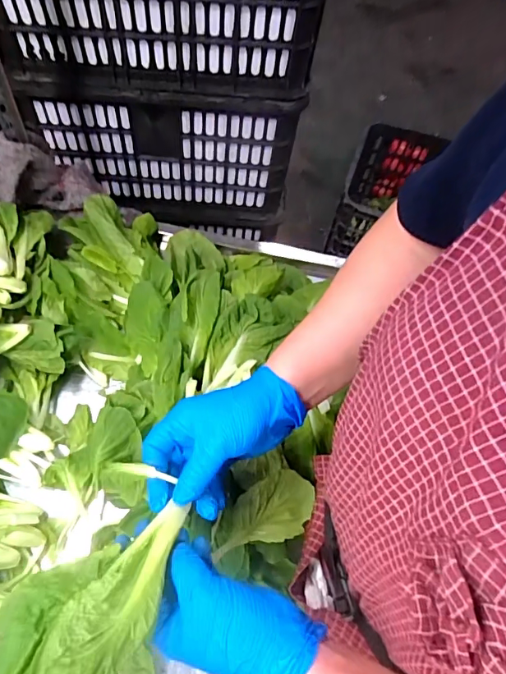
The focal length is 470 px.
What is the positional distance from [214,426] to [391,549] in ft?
0.508

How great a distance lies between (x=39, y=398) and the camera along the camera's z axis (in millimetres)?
548

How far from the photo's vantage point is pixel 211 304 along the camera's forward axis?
57.4 cm

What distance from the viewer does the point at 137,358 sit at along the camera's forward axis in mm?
597

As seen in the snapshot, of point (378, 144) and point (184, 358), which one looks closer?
point (184, 358)

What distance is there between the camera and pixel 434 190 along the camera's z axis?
36.1 cm

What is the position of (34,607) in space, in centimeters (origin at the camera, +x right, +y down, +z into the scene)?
(-14.5, 17.8, 28.9)

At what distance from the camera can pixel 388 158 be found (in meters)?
1.329

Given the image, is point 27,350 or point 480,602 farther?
point 27,350

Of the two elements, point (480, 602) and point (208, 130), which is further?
point (208, 130)

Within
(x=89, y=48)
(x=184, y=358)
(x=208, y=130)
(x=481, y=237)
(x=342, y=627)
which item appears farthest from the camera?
(x=208, y=130)

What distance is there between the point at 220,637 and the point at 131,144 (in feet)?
2.493

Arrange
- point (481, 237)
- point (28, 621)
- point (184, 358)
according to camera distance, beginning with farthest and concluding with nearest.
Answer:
point (184, 358)
point (28, 621)
point (481, 237)

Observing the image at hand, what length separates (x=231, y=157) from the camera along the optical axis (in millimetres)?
824

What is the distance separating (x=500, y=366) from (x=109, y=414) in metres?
0.427

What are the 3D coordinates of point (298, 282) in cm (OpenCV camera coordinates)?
(6.0, -7.7, 68.1)

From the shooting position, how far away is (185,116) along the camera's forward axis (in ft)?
2.460

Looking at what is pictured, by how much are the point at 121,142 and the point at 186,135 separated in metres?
0.118

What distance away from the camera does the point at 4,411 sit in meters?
0.488

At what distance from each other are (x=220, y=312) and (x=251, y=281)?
0.069m

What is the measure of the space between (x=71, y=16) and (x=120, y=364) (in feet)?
1.574

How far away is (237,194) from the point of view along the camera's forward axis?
90.0cm

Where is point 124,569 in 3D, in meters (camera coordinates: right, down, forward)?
(-0.092, 0.163, 0.314)
